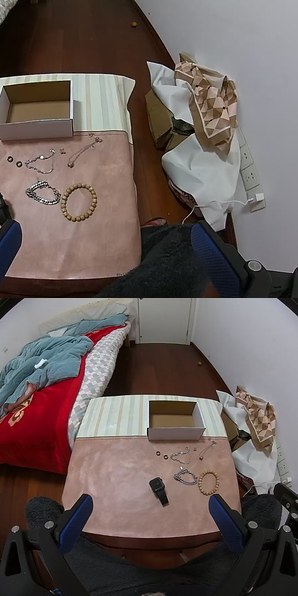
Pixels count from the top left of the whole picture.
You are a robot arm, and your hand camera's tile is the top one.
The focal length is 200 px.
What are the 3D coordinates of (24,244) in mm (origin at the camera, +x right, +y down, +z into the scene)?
(-230, 182, 301)

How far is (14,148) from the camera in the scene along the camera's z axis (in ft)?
1.261

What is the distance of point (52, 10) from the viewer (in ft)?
4.936

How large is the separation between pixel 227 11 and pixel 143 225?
3.362ft

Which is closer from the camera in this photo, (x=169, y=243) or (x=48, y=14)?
(x=169, y=243)

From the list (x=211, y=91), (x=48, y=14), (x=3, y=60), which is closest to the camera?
(x=211, y=91)

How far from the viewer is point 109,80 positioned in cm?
56.0

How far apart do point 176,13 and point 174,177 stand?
1.066 metres

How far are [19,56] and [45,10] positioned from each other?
0.838m

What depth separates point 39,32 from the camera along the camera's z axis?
4.196 feet

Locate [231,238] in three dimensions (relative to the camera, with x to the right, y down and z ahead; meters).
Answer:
(0.412, 0.404, 0.840)

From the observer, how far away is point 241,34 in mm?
701

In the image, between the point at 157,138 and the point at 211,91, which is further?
the point at 157,138

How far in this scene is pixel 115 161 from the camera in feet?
1.451

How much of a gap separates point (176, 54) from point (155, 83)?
47.7 cm

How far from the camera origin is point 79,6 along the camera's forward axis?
163.4 cm

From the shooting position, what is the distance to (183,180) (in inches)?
31.95
